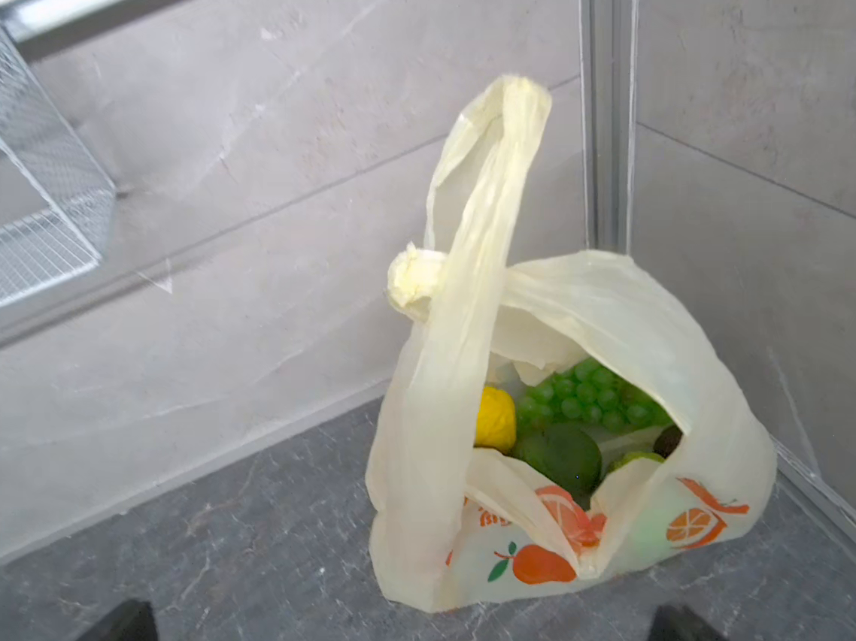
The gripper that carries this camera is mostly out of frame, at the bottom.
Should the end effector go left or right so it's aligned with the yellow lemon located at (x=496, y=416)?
Right.

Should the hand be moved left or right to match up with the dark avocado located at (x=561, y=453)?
Right.

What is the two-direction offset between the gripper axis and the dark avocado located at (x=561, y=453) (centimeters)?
13.8 centimeters to the right / 19.3 centimeters down.

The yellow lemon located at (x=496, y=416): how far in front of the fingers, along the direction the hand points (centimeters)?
32.1 centimeters.

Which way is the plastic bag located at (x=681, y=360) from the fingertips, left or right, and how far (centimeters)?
10.5 centimeters to the right.

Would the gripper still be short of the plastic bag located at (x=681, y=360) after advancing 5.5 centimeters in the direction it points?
Yes.

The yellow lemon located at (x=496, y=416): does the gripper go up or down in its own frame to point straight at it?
Down.

